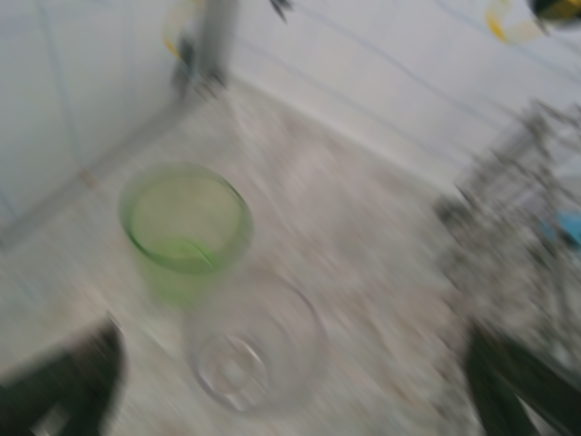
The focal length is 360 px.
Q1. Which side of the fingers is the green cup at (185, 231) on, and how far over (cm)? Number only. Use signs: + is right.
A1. -9.7

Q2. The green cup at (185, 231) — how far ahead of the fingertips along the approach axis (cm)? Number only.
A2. 21.3

